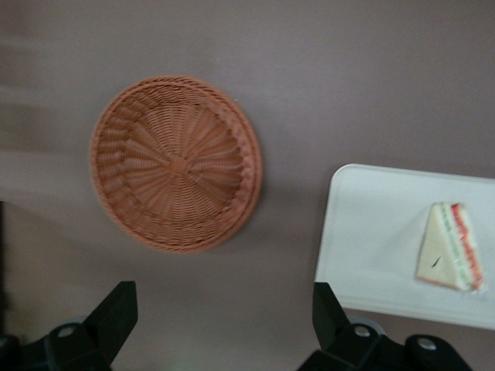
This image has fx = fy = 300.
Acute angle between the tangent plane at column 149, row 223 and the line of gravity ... 43°
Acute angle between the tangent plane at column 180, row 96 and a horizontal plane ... 59°
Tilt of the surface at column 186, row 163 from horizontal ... 1°
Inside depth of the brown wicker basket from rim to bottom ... 5 cm
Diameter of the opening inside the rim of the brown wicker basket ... 27 cm
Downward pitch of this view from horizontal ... 78°
